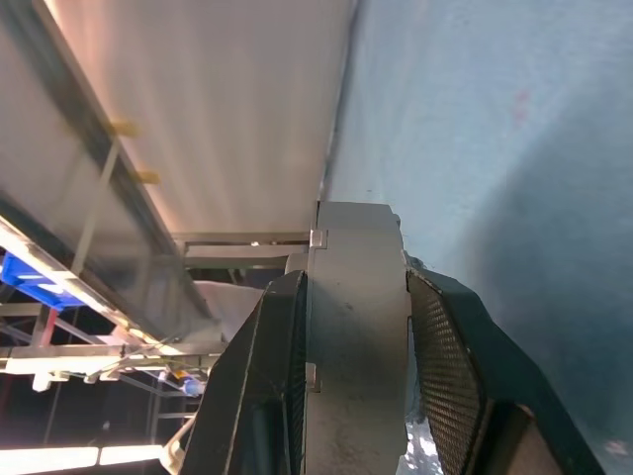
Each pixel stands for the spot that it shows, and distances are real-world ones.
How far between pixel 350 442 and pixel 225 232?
93.6 cm

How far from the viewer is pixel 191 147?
2.407 feet

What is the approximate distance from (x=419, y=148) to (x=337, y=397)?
0.212 meters

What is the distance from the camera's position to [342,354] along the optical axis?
0.087 metres

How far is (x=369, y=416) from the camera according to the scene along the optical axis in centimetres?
8.7

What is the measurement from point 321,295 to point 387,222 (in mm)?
32

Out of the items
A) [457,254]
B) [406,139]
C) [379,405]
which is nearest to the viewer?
[379,405]

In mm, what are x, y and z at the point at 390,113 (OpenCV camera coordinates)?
(66, -106, 333)

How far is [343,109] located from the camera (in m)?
0.575

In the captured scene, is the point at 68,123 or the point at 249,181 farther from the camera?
the point at 249,181

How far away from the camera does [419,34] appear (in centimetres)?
25.9

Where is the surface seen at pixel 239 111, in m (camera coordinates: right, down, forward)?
(-0.121, -0.210, 0.646)

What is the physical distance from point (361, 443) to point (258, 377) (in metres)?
0.039

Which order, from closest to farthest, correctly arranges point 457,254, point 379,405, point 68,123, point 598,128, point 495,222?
1. point 379,405
2. point 598,128
3. point 495,222
4. point 457,254
5. point 68,123

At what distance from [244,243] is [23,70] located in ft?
2.140

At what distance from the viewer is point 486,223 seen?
174 millimetres

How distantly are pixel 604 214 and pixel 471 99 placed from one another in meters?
0.102

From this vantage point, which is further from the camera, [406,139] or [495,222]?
[406,139]

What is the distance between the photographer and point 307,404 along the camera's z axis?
8.7cm

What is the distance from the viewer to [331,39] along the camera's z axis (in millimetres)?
508

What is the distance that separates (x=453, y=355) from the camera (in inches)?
2.70

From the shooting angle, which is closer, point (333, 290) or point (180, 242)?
point (333, 290)

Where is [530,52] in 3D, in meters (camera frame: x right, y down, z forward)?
(0.081, -0.069, 0.143)
